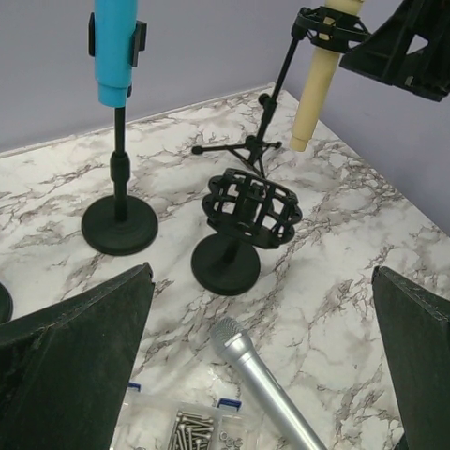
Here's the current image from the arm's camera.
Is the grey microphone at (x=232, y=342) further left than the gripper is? Yep.
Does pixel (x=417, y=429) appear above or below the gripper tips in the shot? Below.
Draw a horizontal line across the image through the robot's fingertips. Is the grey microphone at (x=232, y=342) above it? Nope.
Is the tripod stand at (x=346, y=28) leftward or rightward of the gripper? Right.
